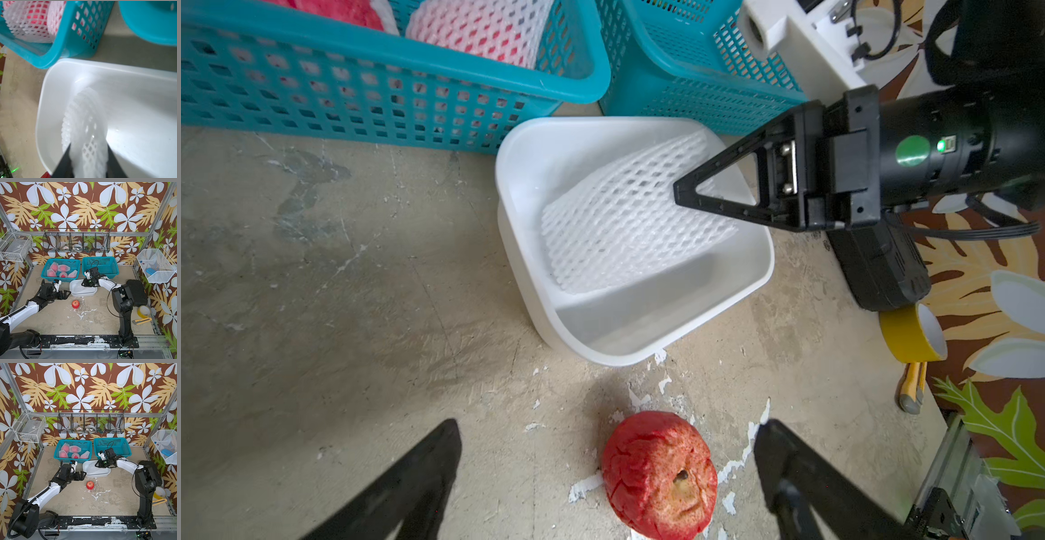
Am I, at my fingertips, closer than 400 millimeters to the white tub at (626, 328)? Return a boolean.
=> True
